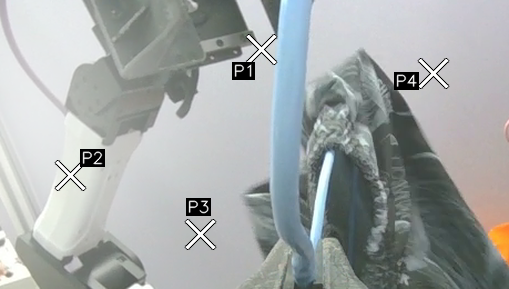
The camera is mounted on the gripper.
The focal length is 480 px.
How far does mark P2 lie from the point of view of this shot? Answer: 53.2 centimetres
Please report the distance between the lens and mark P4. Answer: 81.3 centimetres
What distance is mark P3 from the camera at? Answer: 81.6 centimetres
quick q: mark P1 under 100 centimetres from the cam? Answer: yep
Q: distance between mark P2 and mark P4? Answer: 59.3 centimetres
